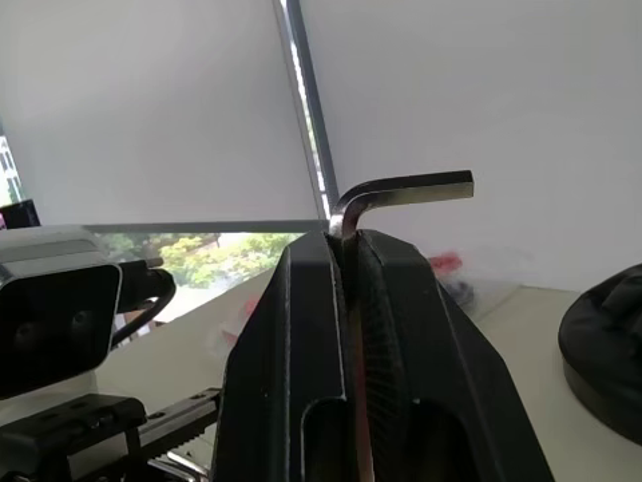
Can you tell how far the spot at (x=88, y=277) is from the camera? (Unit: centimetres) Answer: 15 cm
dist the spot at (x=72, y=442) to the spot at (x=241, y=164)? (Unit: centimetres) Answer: 91 cm
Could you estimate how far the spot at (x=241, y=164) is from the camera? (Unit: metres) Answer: 1.02 m
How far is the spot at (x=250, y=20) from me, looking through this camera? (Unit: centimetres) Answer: 90 cm
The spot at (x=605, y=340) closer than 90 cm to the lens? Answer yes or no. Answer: Yes
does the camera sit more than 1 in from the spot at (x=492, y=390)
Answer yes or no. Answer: Yes
